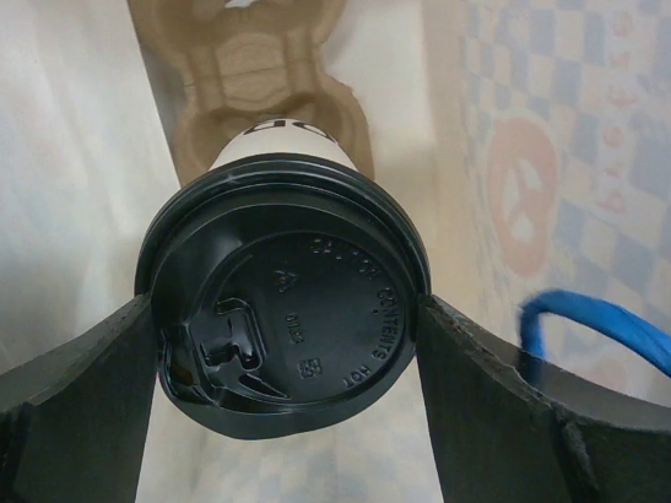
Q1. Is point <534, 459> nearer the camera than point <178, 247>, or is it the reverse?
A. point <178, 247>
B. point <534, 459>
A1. B

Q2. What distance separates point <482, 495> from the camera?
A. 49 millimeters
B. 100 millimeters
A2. B

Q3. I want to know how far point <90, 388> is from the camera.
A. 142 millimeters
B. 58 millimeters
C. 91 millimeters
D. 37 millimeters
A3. C

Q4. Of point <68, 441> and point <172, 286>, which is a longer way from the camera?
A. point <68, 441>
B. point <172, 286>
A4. B

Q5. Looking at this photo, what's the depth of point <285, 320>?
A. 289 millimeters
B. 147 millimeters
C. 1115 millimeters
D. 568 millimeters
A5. B

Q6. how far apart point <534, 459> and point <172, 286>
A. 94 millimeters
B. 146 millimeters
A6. A

